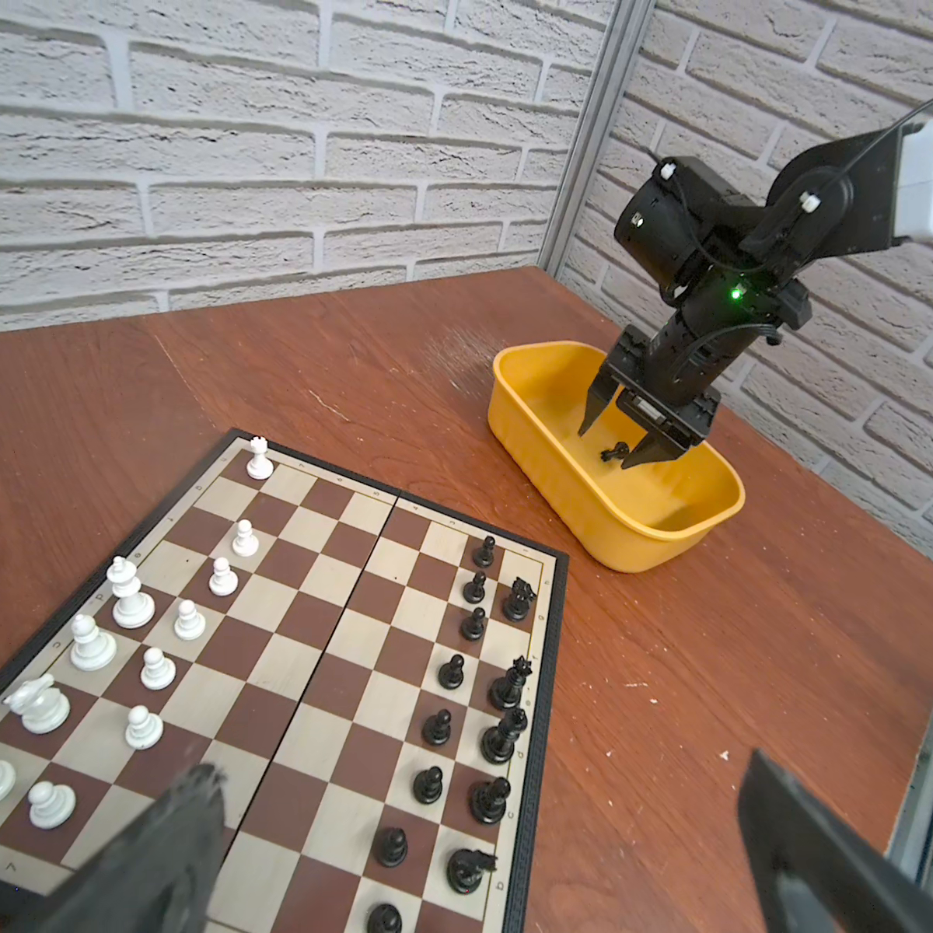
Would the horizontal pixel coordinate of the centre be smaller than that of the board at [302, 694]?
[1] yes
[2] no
[2]

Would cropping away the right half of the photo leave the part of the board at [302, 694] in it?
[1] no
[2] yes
[2]

